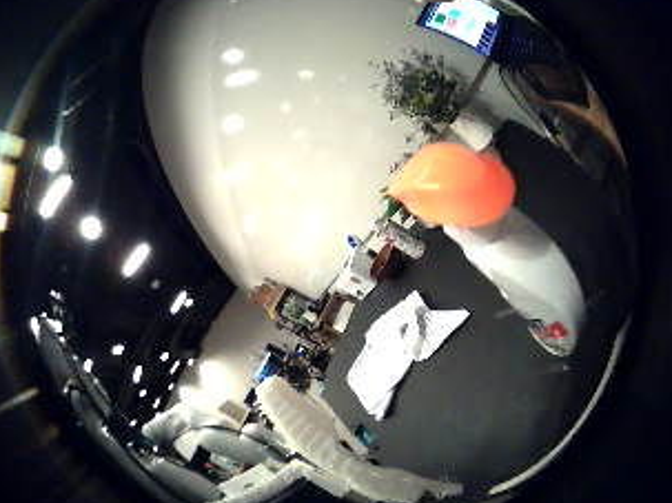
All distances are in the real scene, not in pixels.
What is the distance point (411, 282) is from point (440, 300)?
0.187 m

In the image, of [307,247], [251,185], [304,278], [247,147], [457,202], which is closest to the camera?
[457,202]

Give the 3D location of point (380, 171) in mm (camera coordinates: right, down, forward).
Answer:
(217, -386, 752)

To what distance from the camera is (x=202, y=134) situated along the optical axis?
129.1 centimetres

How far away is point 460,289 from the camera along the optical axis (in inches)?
12.76

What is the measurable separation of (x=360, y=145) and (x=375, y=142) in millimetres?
78

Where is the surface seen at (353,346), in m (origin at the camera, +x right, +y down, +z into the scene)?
(0.082, 0.432, 0.698)

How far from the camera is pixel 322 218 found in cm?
117.2

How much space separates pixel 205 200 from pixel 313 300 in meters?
2.483

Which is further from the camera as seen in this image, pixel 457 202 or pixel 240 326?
pixel 240 326

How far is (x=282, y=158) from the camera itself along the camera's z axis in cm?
91.3

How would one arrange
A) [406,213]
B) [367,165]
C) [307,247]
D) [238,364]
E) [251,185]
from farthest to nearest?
1. [238,364]
2. [307,247]
3. [251,185]
4. [367,165]
5. [406,213]

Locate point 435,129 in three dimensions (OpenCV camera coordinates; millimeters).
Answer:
(301, -360, 380)

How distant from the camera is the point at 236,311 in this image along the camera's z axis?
560.6cm

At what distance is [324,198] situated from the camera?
102.5 centimetres

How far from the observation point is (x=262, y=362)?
4.428 metres

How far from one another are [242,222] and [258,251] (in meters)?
0.524

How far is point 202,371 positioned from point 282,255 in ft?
20.296

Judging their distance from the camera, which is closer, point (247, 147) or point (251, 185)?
point (247, 147)

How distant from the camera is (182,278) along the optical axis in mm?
3418

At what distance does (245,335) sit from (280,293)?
14.172 feet

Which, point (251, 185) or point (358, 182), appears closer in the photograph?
point (358, 182)

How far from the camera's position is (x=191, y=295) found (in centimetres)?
388.8
